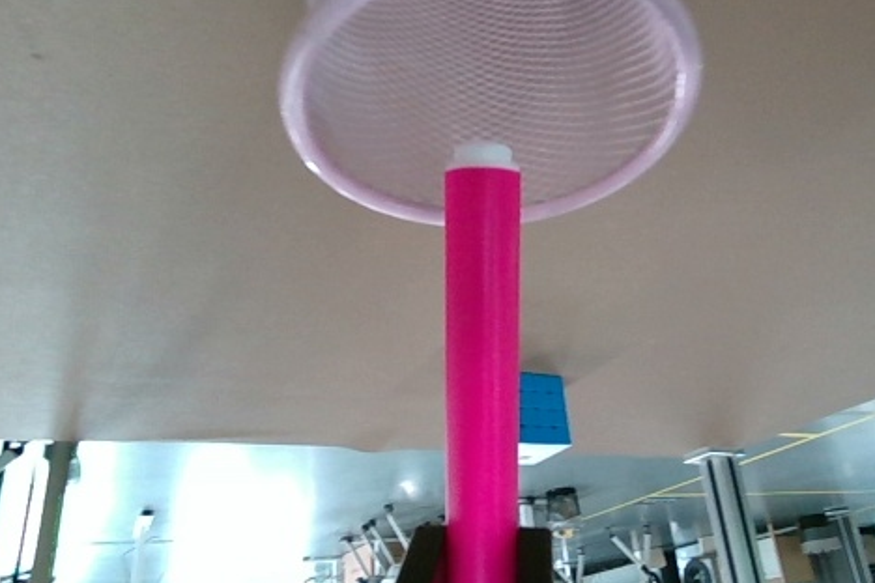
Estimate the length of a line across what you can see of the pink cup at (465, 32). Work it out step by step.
Actual size ≈ 8.1 cm
Opposite edges: (298, 32), (694, 32)
Apparent size = 694 − 298 = 396 px
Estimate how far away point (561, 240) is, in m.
0.403
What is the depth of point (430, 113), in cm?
18.9
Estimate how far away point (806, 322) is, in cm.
59.6
